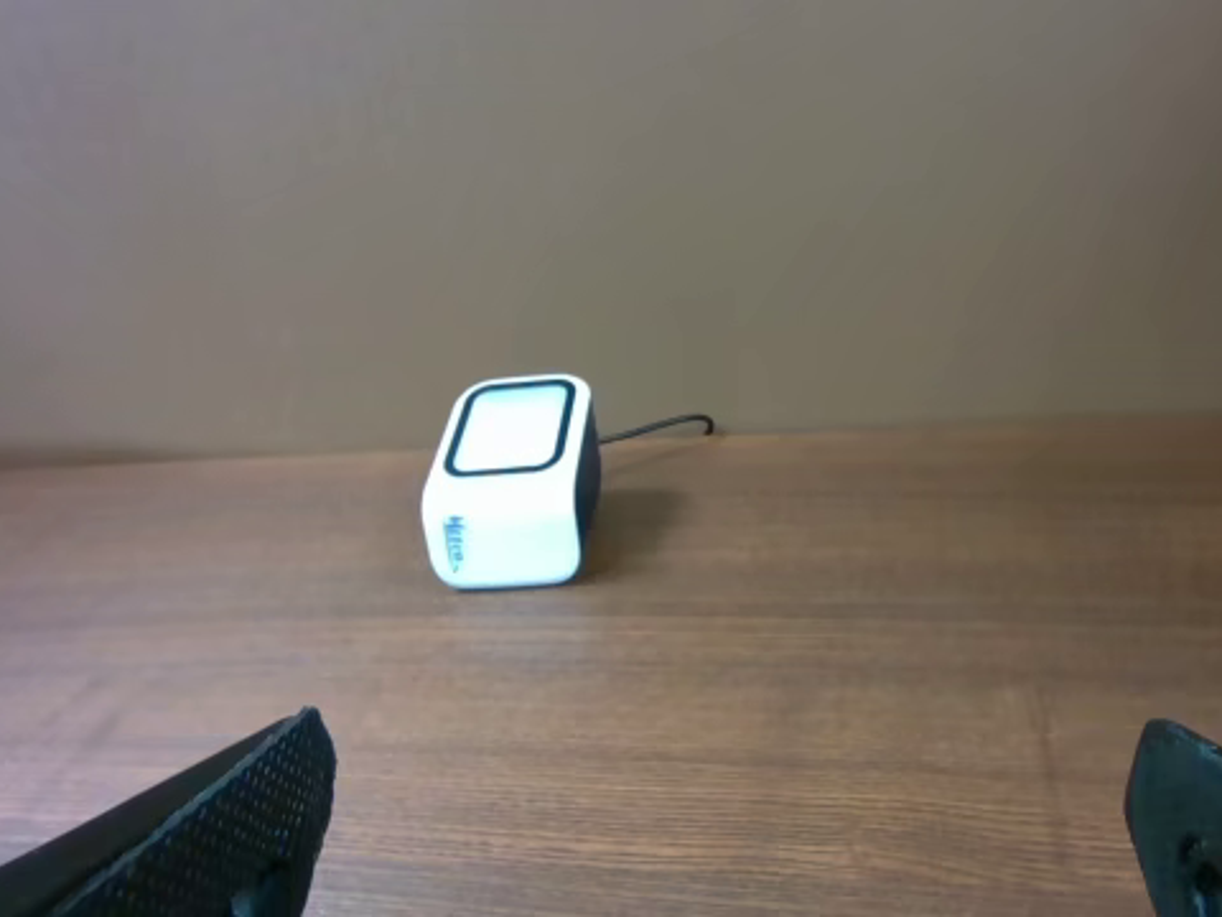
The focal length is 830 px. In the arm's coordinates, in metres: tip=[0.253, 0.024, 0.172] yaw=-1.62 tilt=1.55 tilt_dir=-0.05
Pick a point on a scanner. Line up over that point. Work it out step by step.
Scanner: at (515, 480)
Going straight down, the gripper lands: below the image
Error right in the image ≈ -0.136 m
Error up in the image ≈ 0.342 m
Image right, in the arm's axes = (cos(yaw), sin(yaw)) = (cos(-1.62), sin(-1.62)) = (-0.049, -0.999)
Image up, in the arm's axes = (-sin(yaw), cos(yaw)) = (0.999, -0.049)
Move = error right * image right + error up * image up = -0.136 * (-0.049, -0.999) + 0.342 * (0.999, -0.049) = (0.348, 0.119) m
Target = tip + move = (0.253, 0.024) + (0.348, 0.119) = (0.601, 0.143) m
Distance to move = sqrt(0.348^2 + 0.119^2) = 0.368 m
Lined up before the move (within 0.02 m)? 0.368 >= 0.02, so no
